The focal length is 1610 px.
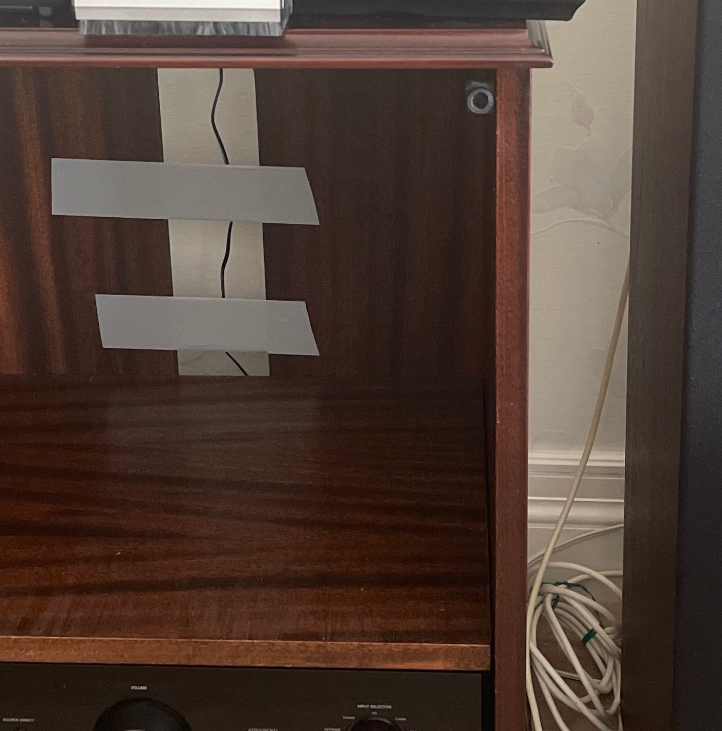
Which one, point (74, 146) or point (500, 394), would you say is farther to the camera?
point (74, 146)

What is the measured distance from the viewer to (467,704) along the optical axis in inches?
40.7

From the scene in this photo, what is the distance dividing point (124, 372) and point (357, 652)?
0.45 meters

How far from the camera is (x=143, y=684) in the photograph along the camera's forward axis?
41.0 inches

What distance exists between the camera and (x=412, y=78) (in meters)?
1.25

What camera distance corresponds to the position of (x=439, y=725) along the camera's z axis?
40.9 inches

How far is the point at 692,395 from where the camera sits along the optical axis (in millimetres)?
1000

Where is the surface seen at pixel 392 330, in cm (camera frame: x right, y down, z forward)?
(3, -3, 134)

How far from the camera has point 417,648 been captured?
1.00 metres

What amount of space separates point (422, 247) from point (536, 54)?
47 cm

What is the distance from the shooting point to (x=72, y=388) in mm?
1331

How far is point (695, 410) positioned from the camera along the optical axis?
100 centimetres

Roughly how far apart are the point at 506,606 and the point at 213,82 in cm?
59

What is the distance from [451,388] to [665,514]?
27 cm

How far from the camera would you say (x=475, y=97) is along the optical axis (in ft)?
2.89

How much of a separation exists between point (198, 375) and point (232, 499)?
0.89 feet

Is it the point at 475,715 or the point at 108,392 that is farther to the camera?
the point at 108,392

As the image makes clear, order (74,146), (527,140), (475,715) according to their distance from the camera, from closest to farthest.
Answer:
(527,140)
(475,715)
(74,146)

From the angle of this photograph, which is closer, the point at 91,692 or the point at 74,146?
the point at 91,692

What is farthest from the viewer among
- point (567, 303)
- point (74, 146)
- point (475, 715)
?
point (567, 303)

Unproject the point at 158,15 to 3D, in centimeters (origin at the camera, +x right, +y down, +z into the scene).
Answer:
(-10, -18, 83)

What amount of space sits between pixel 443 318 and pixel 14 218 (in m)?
0.36

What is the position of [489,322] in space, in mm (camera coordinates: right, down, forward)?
(85, -28, 1073)
